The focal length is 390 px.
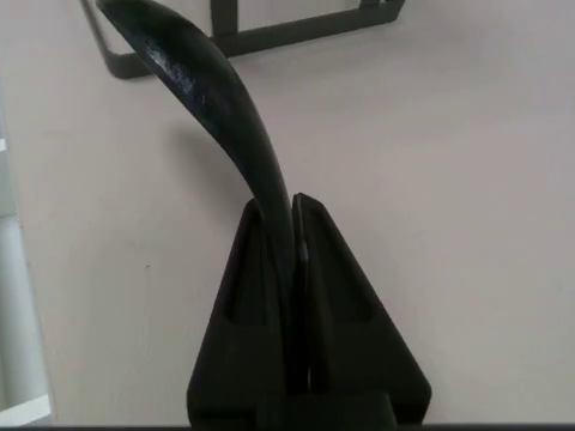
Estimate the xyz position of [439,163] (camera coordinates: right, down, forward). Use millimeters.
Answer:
(56, -19, 151)

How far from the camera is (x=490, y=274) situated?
133 mm

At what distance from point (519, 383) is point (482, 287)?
2.9 cm

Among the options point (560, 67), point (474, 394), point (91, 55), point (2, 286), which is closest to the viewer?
point (474, 394)

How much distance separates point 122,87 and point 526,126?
6.41 inches

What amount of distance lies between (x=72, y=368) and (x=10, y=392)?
457 mm

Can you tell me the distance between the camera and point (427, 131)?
15.7 cm

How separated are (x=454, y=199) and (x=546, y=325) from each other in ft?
0.16

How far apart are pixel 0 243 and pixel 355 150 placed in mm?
555

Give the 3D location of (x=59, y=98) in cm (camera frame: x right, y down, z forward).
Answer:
(-8.5, -4.4, 13.8)

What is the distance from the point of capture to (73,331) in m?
0.10

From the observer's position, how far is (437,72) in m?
0.17

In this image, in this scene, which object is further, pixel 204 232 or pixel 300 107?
pixel 300 107

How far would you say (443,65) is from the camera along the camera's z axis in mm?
177

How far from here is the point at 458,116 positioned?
0.16 metres

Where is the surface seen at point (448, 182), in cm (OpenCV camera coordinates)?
(5.8, -1.2, 14.7)

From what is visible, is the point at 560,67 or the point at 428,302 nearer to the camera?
the point at 428,302

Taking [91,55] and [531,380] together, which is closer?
[531,380]

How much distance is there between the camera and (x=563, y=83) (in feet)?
0.60

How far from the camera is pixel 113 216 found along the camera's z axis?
12.1 centimetres

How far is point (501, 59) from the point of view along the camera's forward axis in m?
0.18

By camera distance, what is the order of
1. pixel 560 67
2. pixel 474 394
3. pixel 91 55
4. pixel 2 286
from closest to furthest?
1. pixel 474 394
2. pixel 91 55
3. pixel 560 67
4. pixel 2 286

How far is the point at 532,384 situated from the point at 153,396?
108mm
